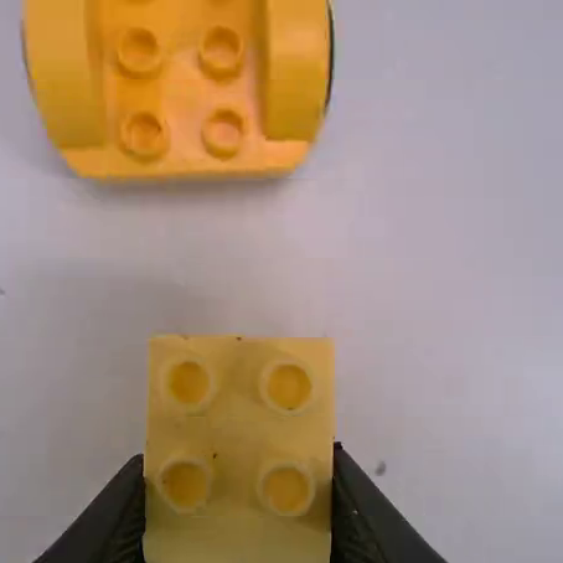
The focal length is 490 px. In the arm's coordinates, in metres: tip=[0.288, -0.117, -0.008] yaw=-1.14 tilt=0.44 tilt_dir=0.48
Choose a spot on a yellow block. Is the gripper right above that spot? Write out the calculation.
Yellow block: pixel (238, 460)
Where the gripper would land: (238, 478)
Offset right in the picture ≈ 0.000 m
Offset up in the picture ≈ 0.008 m
Picture right, in the arm's axes = (cos(yaw), sin(yaw)) = (cos(-1.14), sin(-1.14)) = (0.418, -0.909)
Picture up, in the arm's axes = (-sin(yaw), cos(yaw)) = (0.909, 0.418)
Move = offset right × picture right + offset up × picture up = 0.000 × (0.418, -0.909) + 0.008 × (0.909, 0.418) = (0.007, 0.003) m
New position = tip + move = (0.288, -0.117) + (0.007, 0.003) = (0.295, -0.114) m
Distance to move = √(0.007² + 0.003²) = 0.008 m
Lined up (within 0.02 m)? 0.008 < 0.02, so yes
